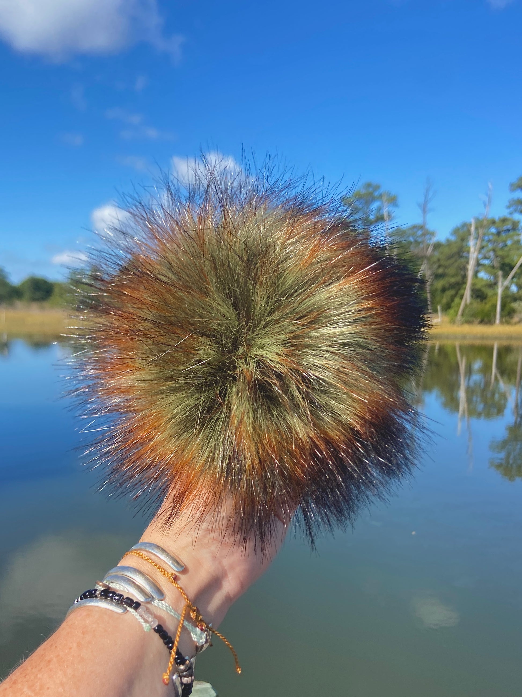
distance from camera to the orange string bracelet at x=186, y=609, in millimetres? It's roughly 216 millimetres from the lens.
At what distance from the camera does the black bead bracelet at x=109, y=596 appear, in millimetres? Maybe 202 millimetres.
